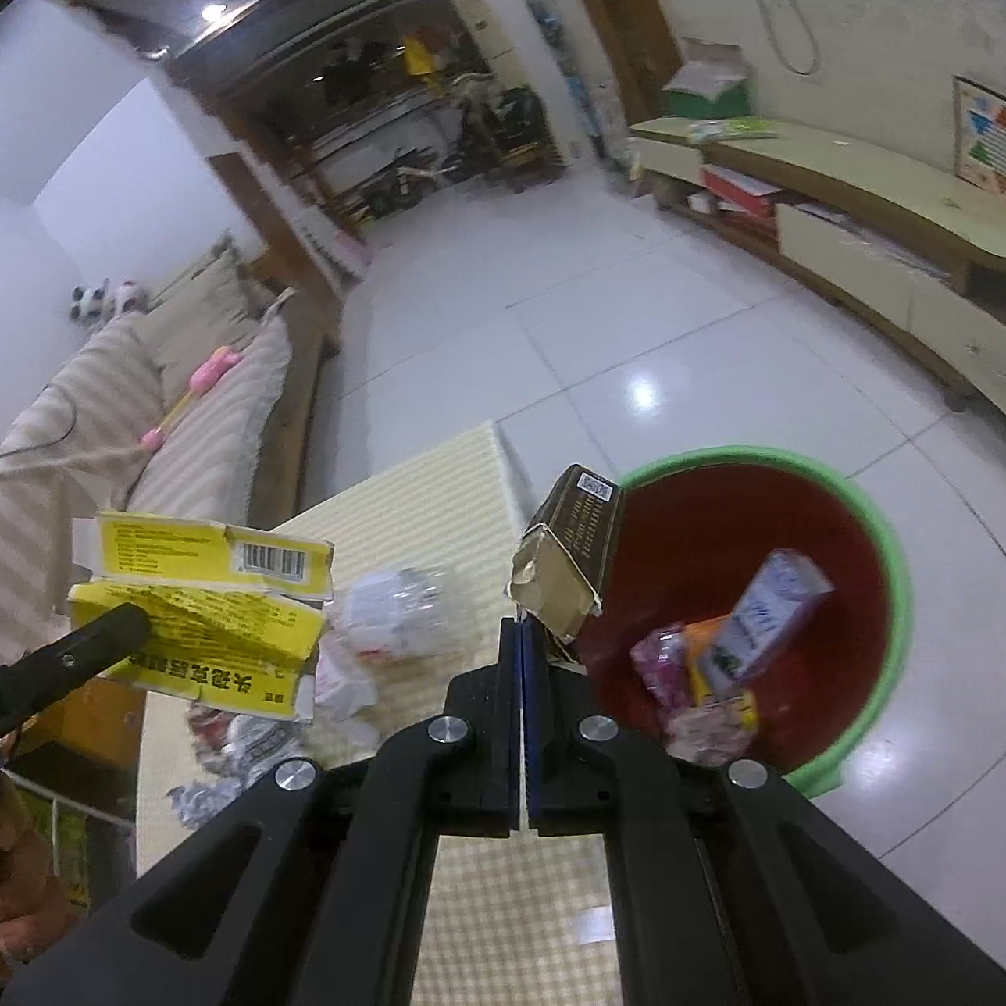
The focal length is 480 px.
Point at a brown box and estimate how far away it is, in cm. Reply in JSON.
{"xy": [560, 567], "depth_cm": 12.5}
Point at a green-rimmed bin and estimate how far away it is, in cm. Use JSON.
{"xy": [703, 517], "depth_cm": 35.7}
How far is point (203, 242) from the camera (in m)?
1.45
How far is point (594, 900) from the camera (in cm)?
20.4
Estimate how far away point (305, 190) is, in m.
2.49
